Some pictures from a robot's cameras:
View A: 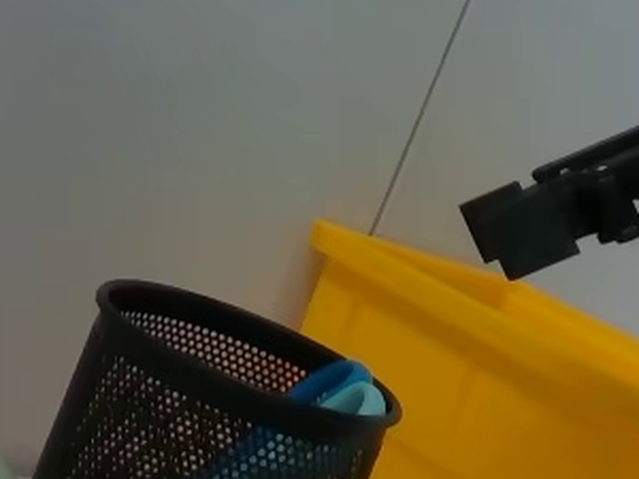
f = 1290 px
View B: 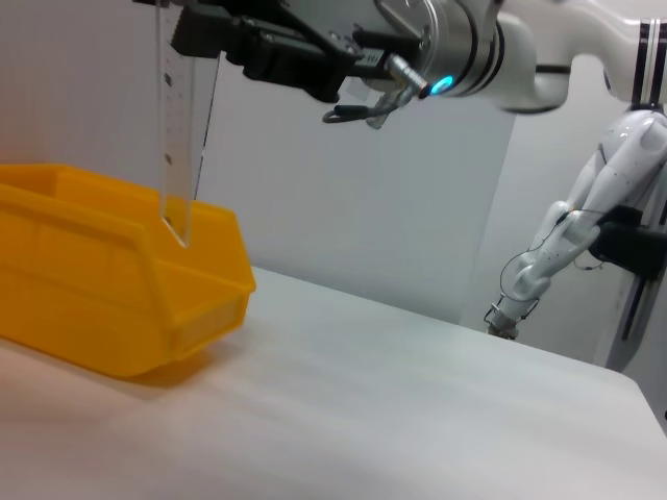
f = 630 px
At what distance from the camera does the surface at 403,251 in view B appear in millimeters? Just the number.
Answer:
844
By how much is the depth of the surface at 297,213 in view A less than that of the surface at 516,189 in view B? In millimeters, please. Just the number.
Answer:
1805
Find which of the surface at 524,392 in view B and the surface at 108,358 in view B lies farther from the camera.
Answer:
surface at 524,392 in view B
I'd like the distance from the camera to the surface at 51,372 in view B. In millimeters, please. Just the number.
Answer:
455
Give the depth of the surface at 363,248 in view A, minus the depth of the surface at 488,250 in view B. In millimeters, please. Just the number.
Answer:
-1861
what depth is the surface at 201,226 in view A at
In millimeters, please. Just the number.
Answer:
494
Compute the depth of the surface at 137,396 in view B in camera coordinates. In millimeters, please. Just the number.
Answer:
447
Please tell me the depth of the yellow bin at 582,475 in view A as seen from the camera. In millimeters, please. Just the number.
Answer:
432
